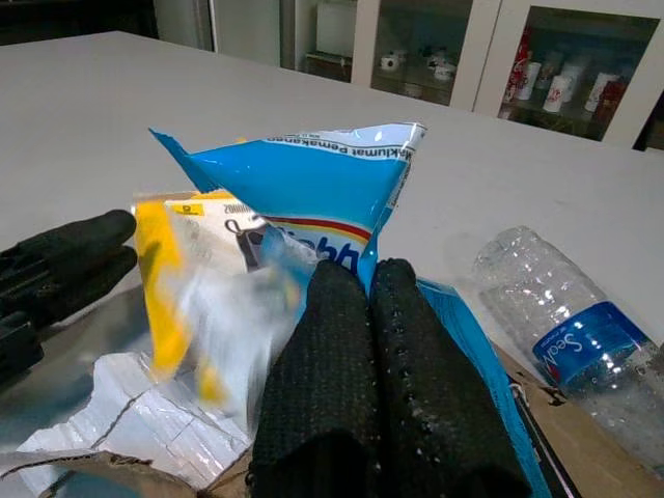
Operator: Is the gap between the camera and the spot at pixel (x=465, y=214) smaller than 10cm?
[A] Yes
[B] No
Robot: B
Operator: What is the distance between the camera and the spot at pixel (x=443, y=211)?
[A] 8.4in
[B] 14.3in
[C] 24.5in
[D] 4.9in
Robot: B
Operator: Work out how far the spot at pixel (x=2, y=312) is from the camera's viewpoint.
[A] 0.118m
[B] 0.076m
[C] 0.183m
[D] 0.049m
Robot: C
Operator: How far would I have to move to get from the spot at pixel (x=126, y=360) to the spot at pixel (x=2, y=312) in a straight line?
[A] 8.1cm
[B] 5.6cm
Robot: B
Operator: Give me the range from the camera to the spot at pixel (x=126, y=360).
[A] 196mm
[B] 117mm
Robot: A
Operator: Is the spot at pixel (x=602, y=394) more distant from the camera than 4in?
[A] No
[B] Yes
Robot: B
